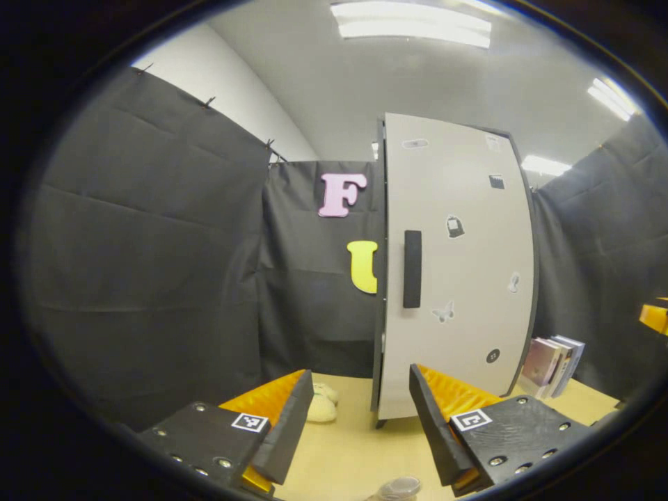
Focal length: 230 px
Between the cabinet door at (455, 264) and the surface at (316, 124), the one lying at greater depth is the surface at (316, 124).
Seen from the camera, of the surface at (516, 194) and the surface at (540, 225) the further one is the surface at (540, 225).
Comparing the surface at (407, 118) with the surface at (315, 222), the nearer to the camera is the surface at (407, 118).
